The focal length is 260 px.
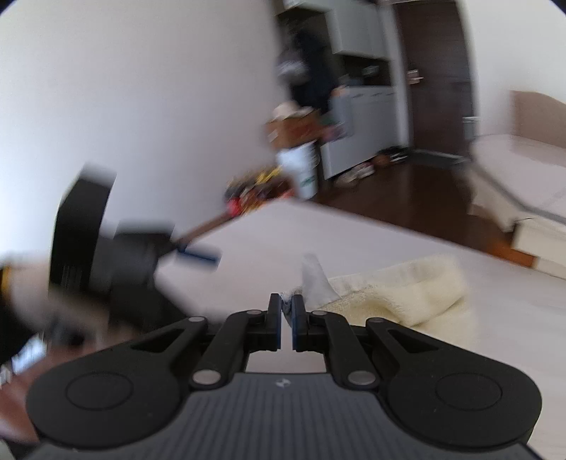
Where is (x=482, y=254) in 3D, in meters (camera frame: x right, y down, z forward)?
(0.299, 0.022, 0.312)

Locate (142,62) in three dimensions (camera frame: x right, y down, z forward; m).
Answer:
(-0.949, -1.194, 1.272)

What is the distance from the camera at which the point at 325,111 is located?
87.90 inches

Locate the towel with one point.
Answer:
(399, 293)

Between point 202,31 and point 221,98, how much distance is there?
1.975 ft

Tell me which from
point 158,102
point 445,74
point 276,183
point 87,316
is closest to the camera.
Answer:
point 87,316

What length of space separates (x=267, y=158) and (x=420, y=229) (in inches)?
53.50

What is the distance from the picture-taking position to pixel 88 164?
1295 millimetres

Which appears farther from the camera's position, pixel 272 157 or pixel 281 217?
pixel 272 157

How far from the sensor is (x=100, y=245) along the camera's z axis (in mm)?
182

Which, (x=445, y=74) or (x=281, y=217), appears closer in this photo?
(x=281, y=217)

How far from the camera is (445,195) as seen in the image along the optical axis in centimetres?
191.2

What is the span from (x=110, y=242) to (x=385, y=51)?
11.283ft

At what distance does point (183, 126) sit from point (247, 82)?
0.659 metres

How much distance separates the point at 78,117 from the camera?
44.84 inches

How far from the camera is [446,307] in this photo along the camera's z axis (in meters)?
0.229

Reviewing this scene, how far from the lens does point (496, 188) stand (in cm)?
28.6

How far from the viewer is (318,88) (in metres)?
2.088
